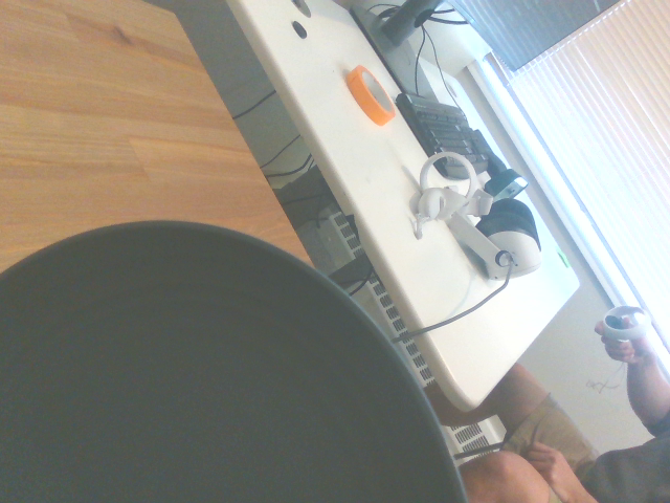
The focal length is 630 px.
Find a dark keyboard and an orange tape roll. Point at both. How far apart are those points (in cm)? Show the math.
Dark keyboard: pixel (438, 125), depth ≈ 136.9 cm
Orange tape roll: pixel (371, 96), depth ≈ 104.8 cm
Difference across the image ≈ 16.6 cm
Depth difference = 136.9 - 104.8 = 32.1 cm
Total distance = √(difference across the image² + depth difference²) = √(16.6² + 32.1²) = 36.1 cm
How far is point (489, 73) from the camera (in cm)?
246.4
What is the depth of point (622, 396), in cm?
230.6
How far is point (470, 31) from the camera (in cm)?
216.8
